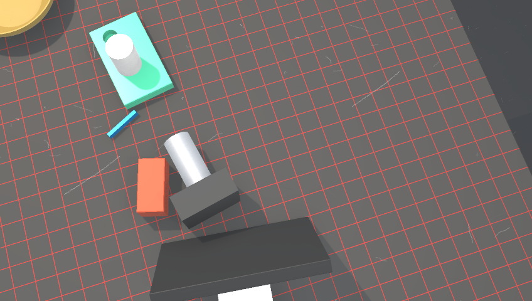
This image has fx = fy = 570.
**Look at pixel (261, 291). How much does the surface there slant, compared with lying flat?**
0°.

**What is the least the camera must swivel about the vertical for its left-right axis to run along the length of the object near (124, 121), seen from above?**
45°.

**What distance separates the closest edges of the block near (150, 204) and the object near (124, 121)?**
5 centimetres.

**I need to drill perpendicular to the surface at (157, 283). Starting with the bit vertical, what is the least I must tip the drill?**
62°.

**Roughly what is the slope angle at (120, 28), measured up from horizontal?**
0°.

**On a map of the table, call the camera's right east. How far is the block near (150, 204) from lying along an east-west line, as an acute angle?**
88°.

